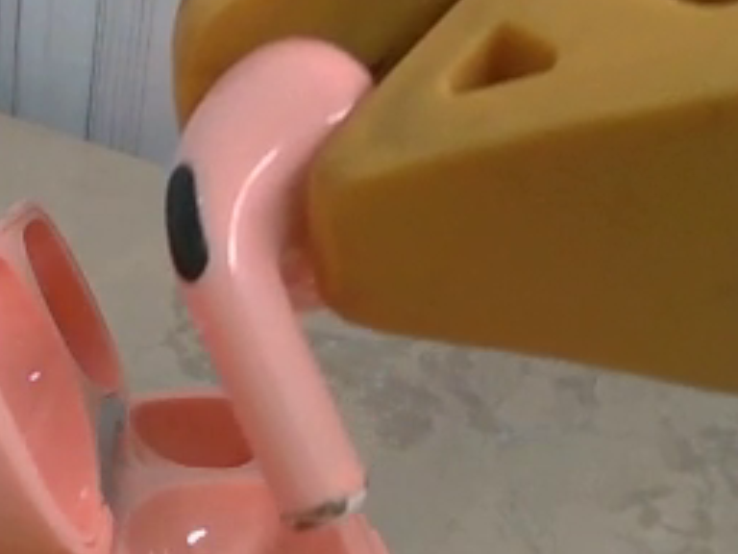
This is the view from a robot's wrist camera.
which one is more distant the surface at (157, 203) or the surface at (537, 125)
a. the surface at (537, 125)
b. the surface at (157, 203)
b
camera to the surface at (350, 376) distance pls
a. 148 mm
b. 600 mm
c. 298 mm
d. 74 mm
b
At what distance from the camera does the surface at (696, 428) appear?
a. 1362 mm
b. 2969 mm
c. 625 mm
c
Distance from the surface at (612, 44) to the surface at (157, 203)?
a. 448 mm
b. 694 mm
b
